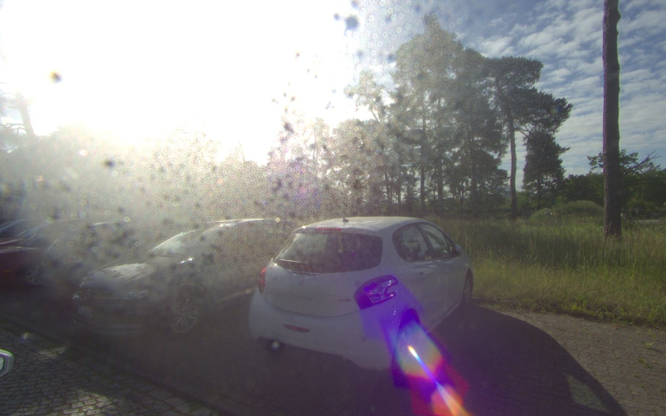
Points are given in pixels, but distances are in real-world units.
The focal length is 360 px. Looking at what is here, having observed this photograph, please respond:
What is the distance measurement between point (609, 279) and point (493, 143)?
3808cm

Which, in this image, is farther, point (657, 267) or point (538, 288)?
point (657, 267)

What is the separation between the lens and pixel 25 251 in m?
7.60

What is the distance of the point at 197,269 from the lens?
4725 millimetres

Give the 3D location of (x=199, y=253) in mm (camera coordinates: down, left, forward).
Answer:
(620, 1888, 4965)

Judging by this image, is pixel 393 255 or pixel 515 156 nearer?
pixel 393 255

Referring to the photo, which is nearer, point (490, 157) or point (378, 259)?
point (378, 259)

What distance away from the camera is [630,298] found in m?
5.45

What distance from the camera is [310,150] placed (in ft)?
205

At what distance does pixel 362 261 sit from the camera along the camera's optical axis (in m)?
3.31

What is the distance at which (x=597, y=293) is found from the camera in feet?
18.7

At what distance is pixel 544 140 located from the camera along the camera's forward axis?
4238 centimetres

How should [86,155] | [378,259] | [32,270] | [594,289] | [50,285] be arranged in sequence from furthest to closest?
[86,155] → [32,270] → [50,285] → [594,289] → [378,259]

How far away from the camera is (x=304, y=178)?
63.4 metres

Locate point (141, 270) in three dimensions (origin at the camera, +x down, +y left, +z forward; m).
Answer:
(0.76, 2.41, 4.41)

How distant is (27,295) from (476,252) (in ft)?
32.7

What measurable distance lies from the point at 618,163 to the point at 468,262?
34.6 feet

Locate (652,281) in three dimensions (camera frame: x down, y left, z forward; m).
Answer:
(1.15, -5.21, 5.86)

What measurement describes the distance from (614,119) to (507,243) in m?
6.36

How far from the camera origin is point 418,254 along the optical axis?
12.5 feet

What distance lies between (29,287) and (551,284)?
10.5m

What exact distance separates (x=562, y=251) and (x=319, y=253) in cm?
780

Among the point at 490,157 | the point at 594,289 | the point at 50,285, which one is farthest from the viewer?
the point at 490,157
